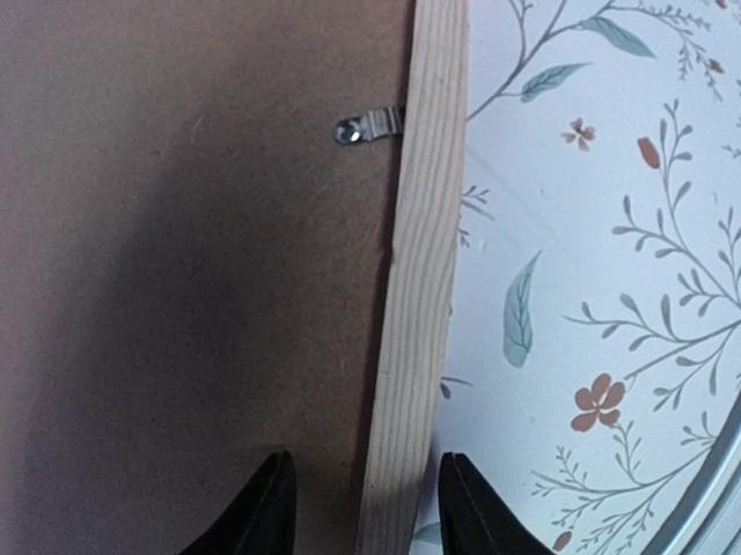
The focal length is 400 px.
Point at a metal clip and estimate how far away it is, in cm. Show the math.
Position in the image: (384, 121)
Endpoints: (333, 135), (404, 117)
Size in the image = √((404 − 333)² + (135 − 117)²) = 73 px
Real size ≈ 2.0 cm
Distance = focal length × real size / size in the image = 400 × 2.0 / 73 = 11.0 cm
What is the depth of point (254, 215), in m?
0.104
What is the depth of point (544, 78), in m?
0.103
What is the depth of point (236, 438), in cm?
10.4
